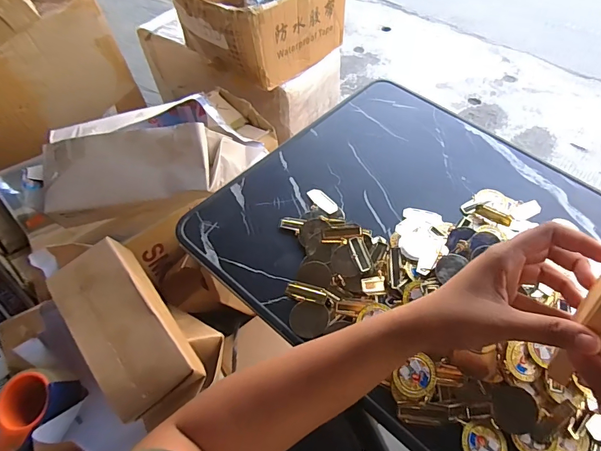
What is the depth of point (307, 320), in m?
0.379
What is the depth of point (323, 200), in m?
0.466
